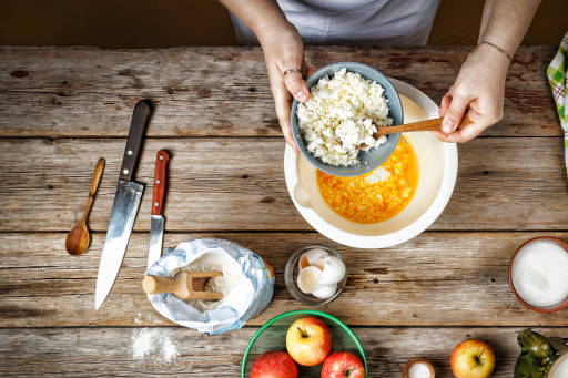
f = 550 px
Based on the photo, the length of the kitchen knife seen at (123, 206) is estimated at 351 millimetres.
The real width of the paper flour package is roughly 186 millimetres.
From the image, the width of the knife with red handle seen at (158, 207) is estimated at 20 millimetres.
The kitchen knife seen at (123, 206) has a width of 37 millimetres.
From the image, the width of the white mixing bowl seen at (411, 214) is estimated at 251 millimetres.
